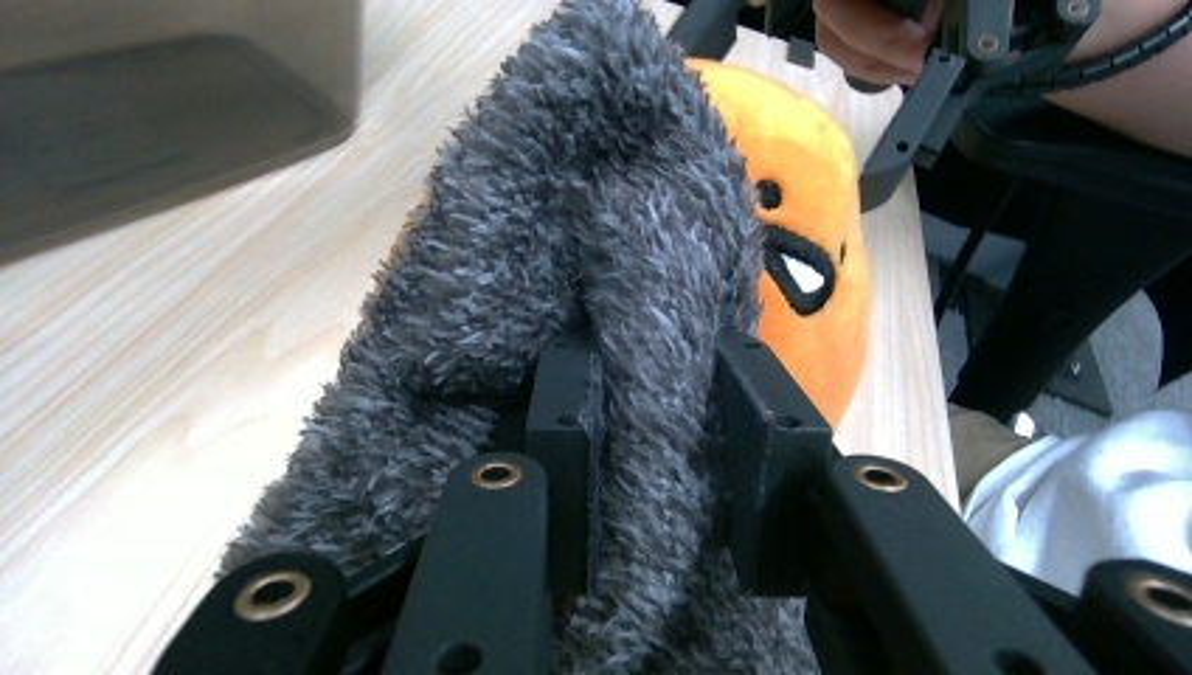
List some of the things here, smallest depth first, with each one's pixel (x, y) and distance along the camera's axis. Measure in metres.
- gray plastic bin: [113, 111], 0.206 m
- black chair: [1103, 217], 0.392 m

